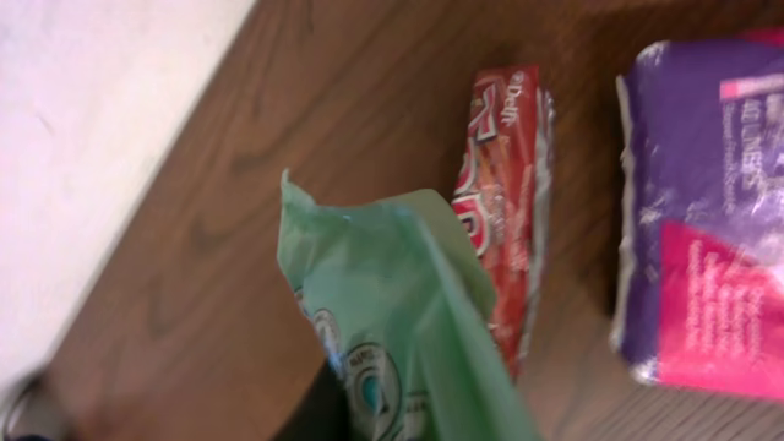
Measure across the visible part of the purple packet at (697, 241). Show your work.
Actual span ~ 13.0 cm
Edges: (697, 42), (697, 387)
Span in the image = 387 - 42 = 345 px
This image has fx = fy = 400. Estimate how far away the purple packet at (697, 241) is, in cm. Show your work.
Distance from the camera = focal length * actual span / span in the image = 400 * 13.0 / 345 = 15.1 cm
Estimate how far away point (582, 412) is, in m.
0.205
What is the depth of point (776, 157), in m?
0.131
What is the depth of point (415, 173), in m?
0.242
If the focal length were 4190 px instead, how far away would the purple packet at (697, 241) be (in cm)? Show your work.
Distance from the camera = focal length * actual span / span in the image = 4190 * 13.0 / 345 = 157.9 cm
